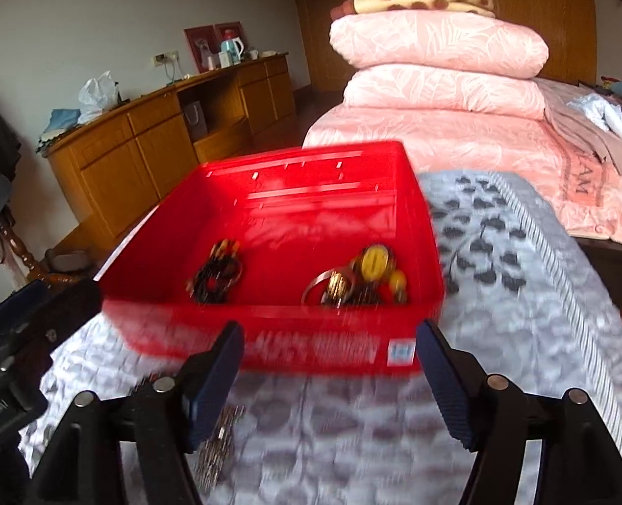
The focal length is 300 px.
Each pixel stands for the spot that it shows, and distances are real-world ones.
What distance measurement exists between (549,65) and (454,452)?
359.7 centimetres

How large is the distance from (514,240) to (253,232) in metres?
0.28

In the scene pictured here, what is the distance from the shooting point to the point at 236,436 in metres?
0.16

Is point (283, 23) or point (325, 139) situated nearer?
point (325, 139)

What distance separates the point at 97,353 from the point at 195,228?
0.599 ft

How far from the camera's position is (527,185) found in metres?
0.31

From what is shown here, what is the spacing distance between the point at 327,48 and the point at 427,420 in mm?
4237

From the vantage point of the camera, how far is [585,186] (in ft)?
1.61

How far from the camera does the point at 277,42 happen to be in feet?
9.76

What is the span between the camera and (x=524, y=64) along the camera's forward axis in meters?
0.55

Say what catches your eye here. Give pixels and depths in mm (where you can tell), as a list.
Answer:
- box [281,347]: 168 mm
- chain [220,445]

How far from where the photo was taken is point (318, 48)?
3.38 meters

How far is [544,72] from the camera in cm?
198.8

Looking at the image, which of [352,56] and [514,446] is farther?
[352,56]

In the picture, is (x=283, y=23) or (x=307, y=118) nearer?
(x=307, y=118)

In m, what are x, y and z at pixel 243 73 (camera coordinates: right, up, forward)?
(-0.556, 1.403, 2.040)

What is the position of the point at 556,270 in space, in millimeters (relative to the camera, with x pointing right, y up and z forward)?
(216, -17, 202)

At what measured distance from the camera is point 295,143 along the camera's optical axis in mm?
2161
